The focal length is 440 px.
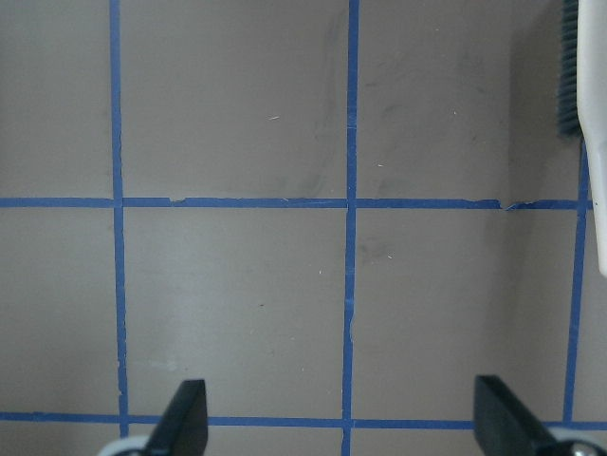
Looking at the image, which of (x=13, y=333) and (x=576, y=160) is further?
(x=13, y=333)

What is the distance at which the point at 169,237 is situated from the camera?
18.24 inches

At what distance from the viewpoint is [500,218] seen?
453 mm

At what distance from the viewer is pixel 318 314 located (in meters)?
0.47

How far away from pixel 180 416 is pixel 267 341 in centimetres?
35.8

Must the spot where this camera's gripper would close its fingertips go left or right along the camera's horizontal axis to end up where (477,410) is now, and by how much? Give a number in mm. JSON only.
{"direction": "right", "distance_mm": 44}

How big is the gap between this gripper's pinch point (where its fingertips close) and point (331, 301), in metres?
0.31

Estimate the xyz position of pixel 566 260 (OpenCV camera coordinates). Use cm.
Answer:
(27.1, 3.2, 45.5)

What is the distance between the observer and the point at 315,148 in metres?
0.45

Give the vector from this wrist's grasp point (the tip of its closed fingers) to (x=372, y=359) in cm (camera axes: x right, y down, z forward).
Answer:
(6.0, 8.1, 31.0)

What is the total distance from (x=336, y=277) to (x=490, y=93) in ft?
0.80

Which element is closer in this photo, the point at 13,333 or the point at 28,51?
the point at 28,51

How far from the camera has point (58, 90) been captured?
0.45 meters

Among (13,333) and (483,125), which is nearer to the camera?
(483,125)

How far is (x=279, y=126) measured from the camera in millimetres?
450

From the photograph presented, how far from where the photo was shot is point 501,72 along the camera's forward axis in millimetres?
439

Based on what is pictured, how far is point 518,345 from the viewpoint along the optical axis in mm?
465

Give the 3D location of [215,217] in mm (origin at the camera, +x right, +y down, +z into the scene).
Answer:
(-93, -13, 460)

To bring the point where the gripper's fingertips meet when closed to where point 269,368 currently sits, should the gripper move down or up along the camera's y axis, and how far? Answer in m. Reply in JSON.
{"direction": "down", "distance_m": 0.091}

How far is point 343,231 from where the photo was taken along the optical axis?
45.8 centimetres

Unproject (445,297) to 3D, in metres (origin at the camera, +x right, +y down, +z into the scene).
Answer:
(0.147, 0.071, 0.462)

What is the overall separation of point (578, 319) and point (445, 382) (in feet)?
0.50

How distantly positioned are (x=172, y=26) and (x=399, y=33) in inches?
8.99

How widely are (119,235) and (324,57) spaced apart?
0.920 feet
